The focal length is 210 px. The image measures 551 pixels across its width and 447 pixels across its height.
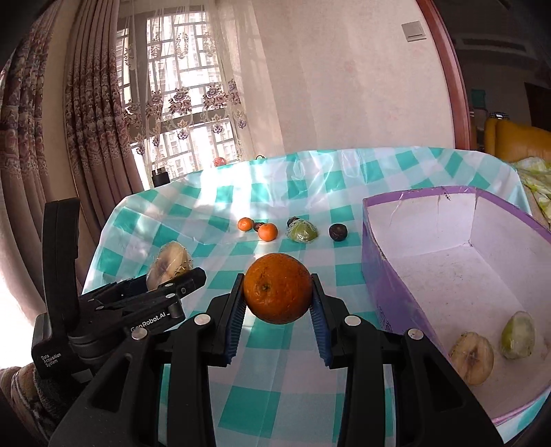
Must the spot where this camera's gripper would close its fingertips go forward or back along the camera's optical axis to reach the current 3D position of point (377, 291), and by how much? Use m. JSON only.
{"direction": "forward", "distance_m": 0.072}

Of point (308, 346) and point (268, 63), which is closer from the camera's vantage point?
point (308, 346)

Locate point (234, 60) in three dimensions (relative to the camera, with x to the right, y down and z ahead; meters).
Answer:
(-0.279, -1.108, 1.053)

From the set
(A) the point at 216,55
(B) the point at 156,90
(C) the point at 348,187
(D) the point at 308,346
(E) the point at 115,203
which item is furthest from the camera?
(A) the point at 216,55

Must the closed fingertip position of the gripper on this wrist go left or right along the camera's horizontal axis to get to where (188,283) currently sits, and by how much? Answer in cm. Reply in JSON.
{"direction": "left", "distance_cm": 7.6}

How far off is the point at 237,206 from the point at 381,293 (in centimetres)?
50.4

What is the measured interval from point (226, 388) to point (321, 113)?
1196mm

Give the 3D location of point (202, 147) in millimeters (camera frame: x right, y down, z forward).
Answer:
(-548, -592, 1419)

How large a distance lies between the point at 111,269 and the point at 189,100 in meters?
1.146

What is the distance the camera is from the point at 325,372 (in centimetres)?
18.3

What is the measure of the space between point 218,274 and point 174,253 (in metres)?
0.217

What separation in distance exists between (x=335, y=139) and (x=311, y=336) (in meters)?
1.021

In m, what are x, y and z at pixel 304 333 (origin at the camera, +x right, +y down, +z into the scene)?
(0.034, 0.131, 0.238)

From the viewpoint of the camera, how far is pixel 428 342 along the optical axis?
5.5 cm

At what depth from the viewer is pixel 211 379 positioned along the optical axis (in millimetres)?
193

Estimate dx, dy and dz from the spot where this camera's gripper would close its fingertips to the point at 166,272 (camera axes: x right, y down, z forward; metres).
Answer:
(-0.107, 0.006, 0.051)

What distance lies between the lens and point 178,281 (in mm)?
161

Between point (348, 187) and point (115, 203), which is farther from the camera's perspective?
point (115, 203)

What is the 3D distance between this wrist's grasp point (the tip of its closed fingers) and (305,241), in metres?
0.317

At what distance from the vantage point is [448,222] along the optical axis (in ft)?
0.929

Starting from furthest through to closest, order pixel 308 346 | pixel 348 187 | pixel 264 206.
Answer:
pixel 264 206, pixel 348 187, pixel 308 346

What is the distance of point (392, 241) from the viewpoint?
1.009ft

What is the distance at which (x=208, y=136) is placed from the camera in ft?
4.619

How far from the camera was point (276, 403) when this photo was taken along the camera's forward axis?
0.520ft

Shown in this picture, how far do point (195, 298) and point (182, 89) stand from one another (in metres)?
1.273

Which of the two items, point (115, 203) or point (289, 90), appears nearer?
point (115, 203)

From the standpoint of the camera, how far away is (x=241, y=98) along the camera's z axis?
116.2cm
